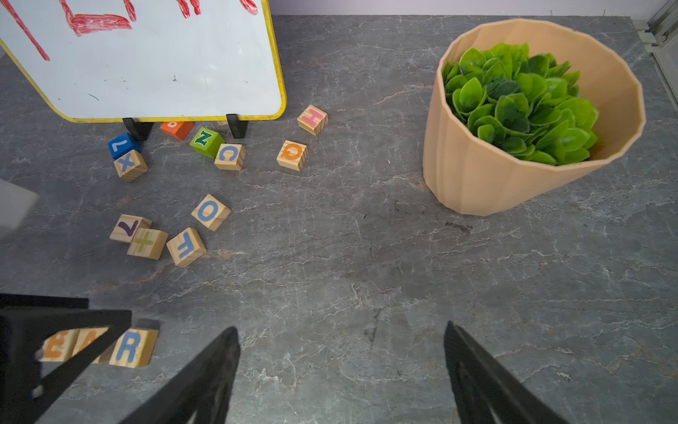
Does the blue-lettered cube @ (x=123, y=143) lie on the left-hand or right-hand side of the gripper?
left

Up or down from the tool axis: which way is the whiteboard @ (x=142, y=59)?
up

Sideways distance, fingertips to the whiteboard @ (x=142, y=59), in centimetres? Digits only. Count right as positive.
-24

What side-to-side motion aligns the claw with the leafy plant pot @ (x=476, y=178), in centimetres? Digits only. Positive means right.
11

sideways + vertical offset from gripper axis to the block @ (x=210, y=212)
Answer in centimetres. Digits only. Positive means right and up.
-15, -4

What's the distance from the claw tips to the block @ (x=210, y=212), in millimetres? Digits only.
241

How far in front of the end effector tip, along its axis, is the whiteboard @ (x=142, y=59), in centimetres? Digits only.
26

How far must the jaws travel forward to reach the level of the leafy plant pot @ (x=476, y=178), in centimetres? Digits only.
12

